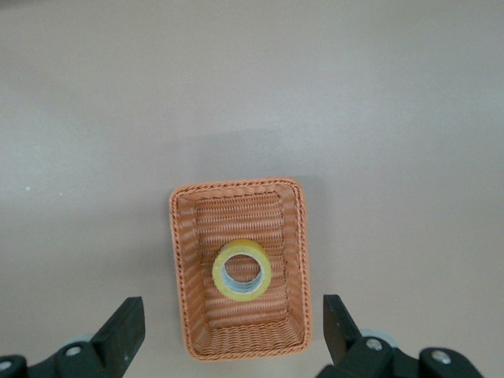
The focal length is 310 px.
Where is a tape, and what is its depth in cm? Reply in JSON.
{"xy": [245, 294], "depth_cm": 57.5}
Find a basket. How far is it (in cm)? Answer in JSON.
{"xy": [246, 350], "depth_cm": 58.1}
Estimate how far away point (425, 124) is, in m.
0.591
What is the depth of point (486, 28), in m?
0.571
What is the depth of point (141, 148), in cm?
59.3
